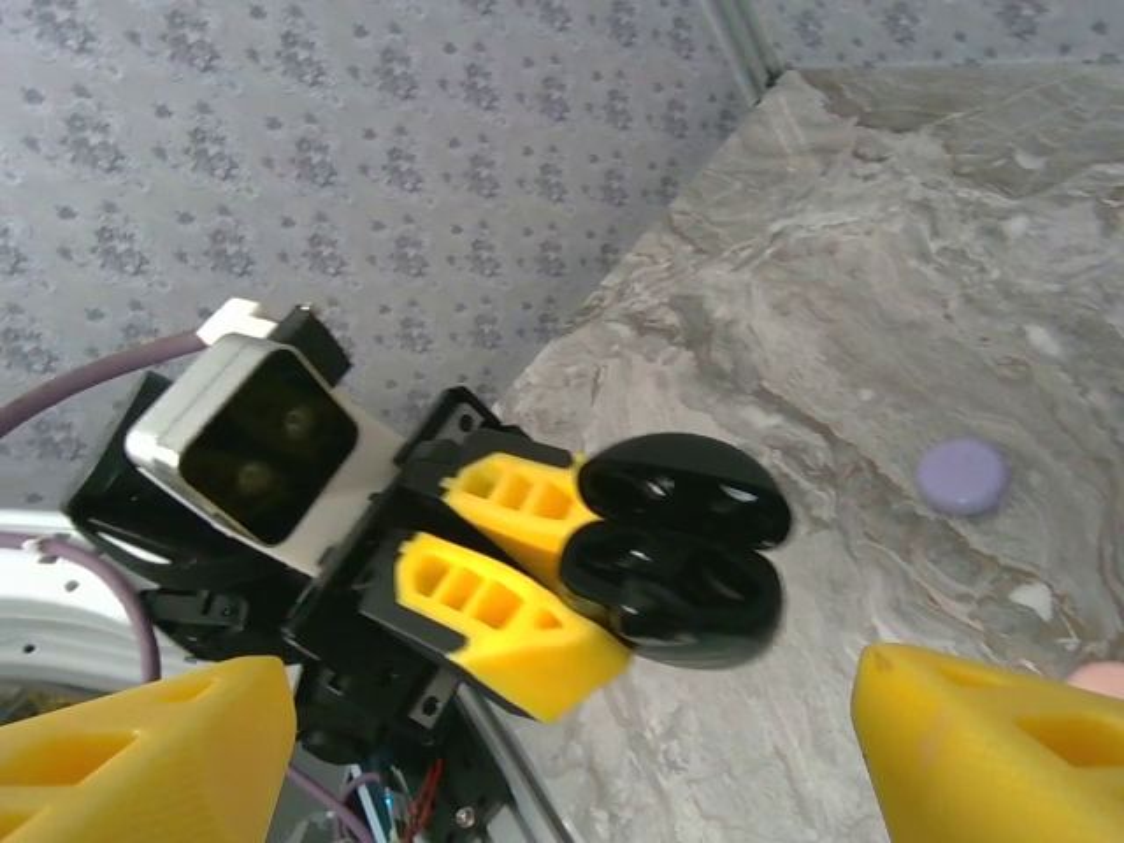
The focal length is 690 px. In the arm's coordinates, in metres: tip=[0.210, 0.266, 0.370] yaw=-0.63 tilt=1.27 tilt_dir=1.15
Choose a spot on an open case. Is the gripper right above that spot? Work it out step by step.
Open case: at (678, 571)
Going straight down, the gripper lands: below the picture
Offset right in the picture: about 0.002 m
Offset up in the picture: about 0.034 m
Picture right, in the arm's axes = (cos(yaw), sin(yaw)) = (cos(-0.63), sin(-0.63)) = (0.808, -0.589)
Picture up, in the arm's axes = (-sin(yaw), cos(yaw)) = (0.589, 0.808)
Move = offset right * picture right + offset up * picture up = 0.002 * (0.808, -0.589) + 0.034 * (0.589, 0.808) = (0.022, 0.026) m
New position = tip + move = (0.210, 0.266) + (0.022, 0.026) = (0.232, 0.292) m
Distance to move = sqrt(0.022^2 + 0.026^2) = 0.034 m
Lined up (within 0.02 m)? 0.034 >= 0.02, so no
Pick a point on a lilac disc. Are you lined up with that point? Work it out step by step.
Lilac disc: at (963, 475)
Going straight down, the gripper lands: below the picture
Offset right in the picture: about 0.074 m
Offset up in the picture: about 0.221 m
Picture right, in the arm's axes = (cos(yaw), sin(yaw)) = (cos(-0.63), sin(-0.63)) = (0.808, -0.589)
Picture up, in the arm's axes = (-sin(yaw), cos(yaw)) = (0.589, 0.808)
Move = offset right * picture right + offset up * picture up = 0.074 * (0.808, -0.589) + 0.221 * (0.589, 0.808) = (0.190, 0.135) m
New position = tip + move = (0.210, 0.266) + (0.190, 0.135) = (0.400, 0.401) m
Distance to move = sqrt(0.190^2 + 0.135^2) = 0.233 m
Lined up (within 0.02 m)? 0.233 >= 0.02, so no
